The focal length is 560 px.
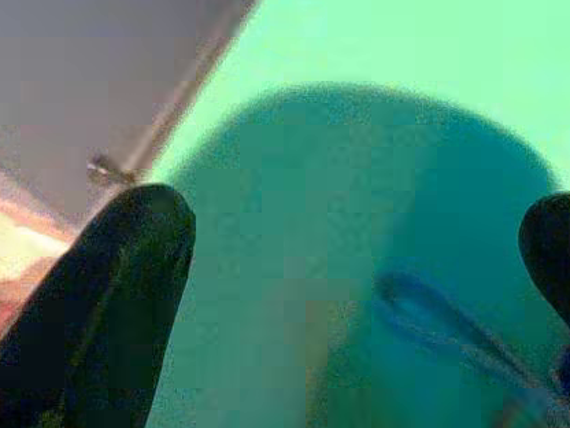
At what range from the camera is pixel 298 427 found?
0.150 meters

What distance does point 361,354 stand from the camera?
0.153m

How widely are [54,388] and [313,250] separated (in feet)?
0.410

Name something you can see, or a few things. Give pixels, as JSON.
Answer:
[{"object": "blue strap", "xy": [436, 325]}]

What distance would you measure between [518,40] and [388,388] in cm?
15.5

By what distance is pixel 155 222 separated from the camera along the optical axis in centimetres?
8.9

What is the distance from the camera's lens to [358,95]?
0.710ft

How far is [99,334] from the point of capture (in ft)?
0.218

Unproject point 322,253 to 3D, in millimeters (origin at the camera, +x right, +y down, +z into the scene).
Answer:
(12, 13, 179)

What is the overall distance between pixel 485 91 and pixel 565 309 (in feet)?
0.443

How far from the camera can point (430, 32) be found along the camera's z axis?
0.230 m

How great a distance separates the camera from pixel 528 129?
7.60 inches

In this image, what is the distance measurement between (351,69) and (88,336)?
0.604ft

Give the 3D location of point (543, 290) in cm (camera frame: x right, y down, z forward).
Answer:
(4.7, 1.4, 9.7)

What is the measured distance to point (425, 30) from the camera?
0.231 m

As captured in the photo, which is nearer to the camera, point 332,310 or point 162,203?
point 162,203
